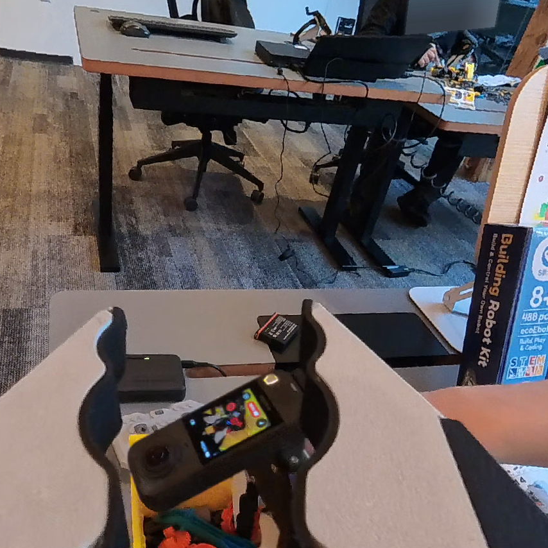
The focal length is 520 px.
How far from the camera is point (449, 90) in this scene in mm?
2340

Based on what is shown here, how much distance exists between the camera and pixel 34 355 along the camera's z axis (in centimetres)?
150.8

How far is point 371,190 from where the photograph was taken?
98.94 inches

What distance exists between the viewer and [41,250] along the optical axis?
1.99 m

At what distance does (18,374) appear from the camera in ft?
4.68

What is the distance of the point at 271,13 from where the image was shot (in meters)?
4.56

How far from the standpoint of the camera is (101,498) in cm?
7.1

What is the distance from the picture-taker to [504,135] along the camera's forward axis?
0.61m
